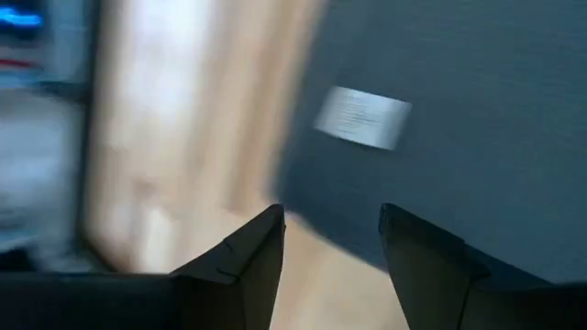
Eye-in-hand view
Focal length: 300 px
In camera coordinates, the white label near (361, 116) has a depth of 0.164 m.
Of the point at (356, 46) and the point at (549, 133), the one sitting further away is the point at (356, 46).
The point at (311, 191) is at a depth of 0.186 m.
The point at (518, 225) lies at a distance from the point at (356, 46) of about 0.117 m.
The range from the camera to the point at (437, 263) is 0.066 m.
